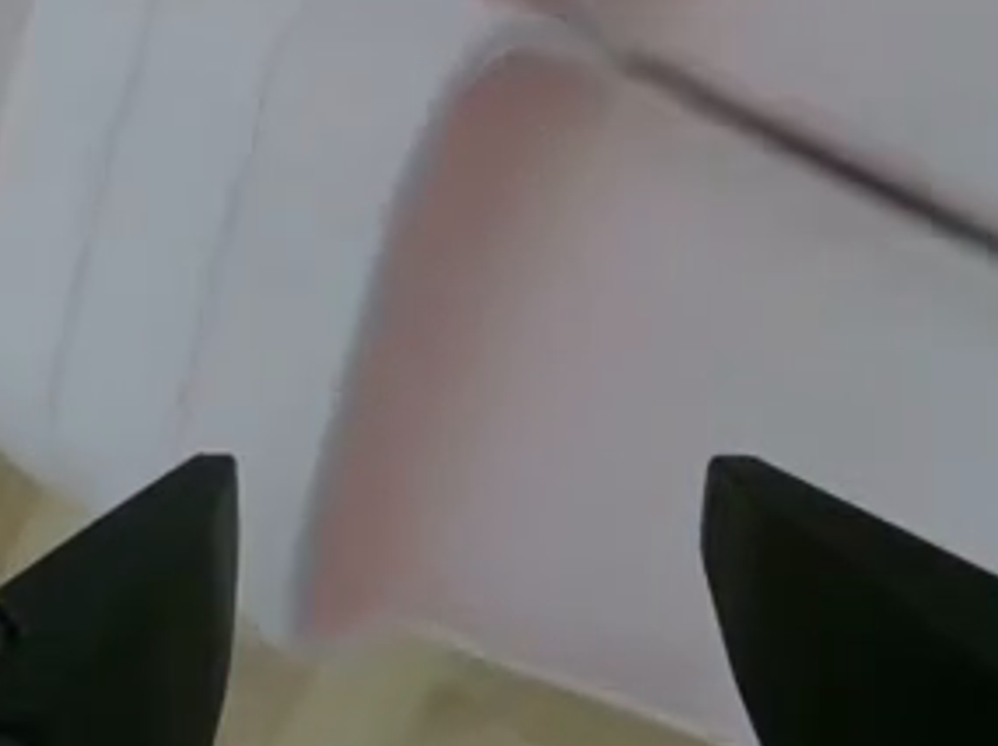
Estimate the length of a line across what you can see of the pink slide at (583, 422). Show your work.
Real size ≈ 9.5 cm
Endpoints: (469, 646), (733, 133)
Size in the image = √((733 - 469)² + (646 - 133)²) = 577 px
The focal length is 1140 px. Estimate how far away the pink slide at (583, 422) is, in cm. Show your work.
Depth = focal length × real size / size in the image = 1140 × 9.5 / 577 = 18.8 cm
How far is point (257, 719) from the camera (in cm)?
21.1
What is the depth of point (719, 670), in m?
0.18
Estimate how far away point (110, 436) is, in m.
0.16
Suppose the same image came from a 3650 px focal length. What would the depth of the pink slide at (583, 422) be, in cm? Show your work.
Depth = focal length × real size / size in the image = 3650 × 9.5 / 577 = 60.1 cm
